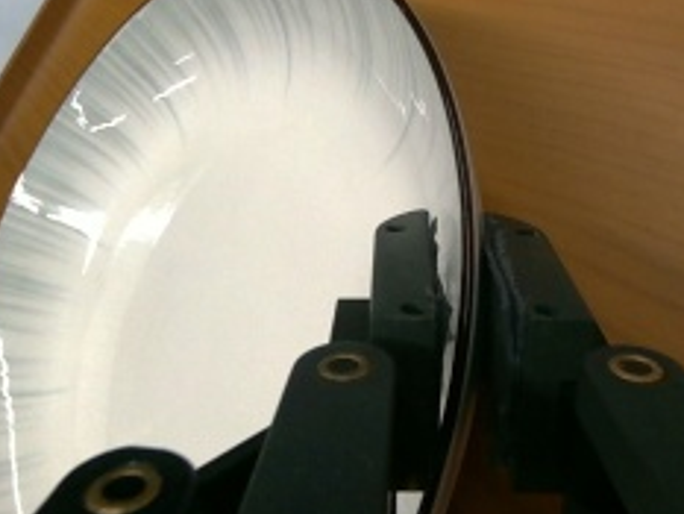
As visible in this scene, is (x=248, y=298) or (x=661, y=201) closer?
(x=661, y=201)

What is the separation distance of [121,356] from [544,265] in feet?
0.461

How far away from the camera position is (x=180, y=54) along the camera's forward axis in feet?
0.628

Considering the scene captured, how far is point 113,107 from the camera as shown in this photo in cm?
20.2

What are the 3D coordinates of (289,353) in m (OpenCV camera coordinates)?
(-0.012, 0.023, 0.156)

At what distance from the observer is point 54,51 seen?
0.290m

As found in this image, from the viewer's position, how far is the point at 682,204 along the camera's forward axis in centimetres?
11.9

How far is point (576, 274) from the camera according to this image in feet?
0.415

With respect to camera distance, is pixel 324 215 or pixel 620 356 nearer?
pixel 620 356

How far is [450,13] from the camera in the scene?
0.549 ft

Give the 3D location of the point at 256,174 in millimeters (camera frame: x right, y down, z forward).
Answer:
(-23, -23, 181)

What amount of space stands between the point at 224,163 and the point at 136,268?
0.043 meters

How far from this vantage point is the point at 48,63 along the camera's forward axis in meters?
0.289

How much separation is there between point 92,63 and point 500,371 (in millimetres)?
171

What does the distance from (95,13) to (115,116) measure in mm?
108

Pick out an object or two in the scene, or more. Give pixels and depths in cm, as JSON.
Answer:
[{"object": "plate", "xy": [221, 257], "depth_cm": 18.0}]

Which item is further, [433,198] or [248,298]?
[248,298]

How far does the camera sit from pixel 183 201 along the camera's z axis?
195 millimetres
